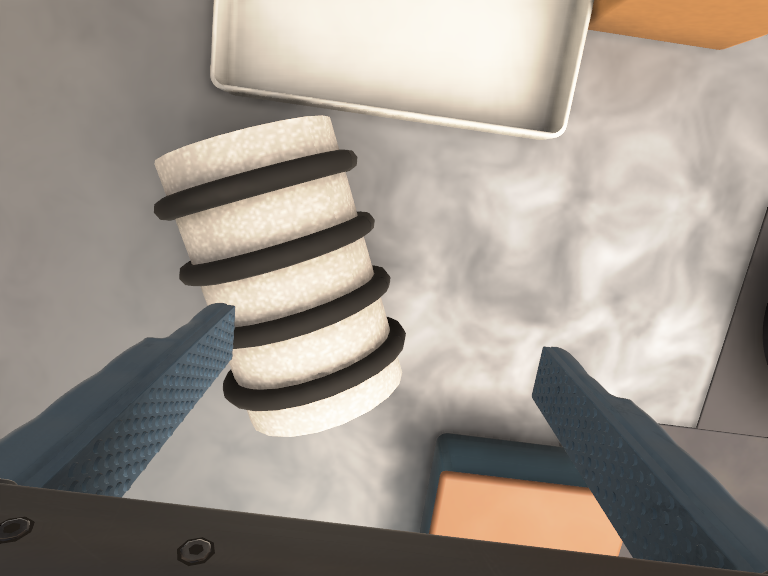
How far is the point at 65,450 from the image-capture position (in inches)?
3.86

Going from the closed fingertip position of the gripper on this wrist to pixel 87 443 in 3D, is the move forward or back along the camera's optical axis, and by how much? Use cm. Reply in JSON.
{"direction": "back", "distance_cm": 10.5}

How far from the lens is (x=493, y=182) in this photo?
1.112ft

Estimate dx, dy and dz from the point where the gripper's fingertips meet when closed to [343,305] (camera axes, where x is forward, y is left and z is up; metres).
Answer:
(0.045, 0.022, 0.018)

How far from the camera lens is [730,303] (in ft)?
1.184

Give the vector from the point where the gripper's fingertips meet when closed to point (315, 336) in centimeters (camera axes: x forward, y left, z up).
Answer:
(4.8, 3.7, 0.2)

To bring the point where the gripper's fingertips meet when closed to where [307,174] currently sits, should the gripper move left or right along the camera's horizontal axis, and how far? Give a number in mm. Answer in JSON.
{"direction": "left", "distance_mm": 38}

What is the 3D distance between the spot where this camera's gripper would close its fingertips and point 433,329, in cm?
16.2

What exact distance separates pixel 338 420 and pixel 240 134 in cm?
15.5

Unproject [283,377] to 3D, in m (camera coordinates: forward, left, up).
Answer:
(0.259, 0.053, -0.048)

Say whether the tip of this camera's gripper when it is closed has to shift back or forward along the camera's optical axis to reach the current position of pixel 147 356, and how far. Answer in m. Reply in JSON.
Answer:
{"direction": "back", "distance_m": 0.064}

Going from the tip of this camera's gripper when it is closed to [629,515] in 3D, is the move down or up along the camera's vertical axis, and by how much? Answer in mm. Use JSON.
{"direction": "down", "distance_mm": 33}

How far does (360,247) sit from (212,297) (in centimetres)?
8.5

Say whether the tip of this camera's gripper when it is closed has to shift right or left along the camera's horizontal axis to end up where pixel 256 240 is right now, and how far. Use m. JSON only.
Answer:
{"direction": "left", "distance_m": 0.064}

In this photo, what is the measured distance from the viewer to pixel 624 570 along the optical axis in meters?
0.072

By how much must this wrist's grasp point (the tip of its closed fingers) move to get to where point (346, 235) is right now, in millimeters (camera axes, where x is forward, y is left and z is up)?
(45, 21, 54)

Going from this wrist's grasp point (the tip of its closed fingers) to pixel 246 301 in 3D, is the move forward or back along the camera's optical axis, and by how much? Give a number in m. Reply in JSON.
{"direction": "forward", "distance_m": 0.043}

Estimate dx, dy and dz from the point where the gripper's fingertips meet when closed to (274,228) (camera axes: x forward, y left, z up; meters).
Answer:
(0.034, 0.055, 0.056)

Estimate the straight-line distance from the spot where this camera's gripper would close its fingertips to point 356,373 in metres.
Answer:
0.057

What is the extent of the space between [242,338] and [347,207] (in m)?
0.090
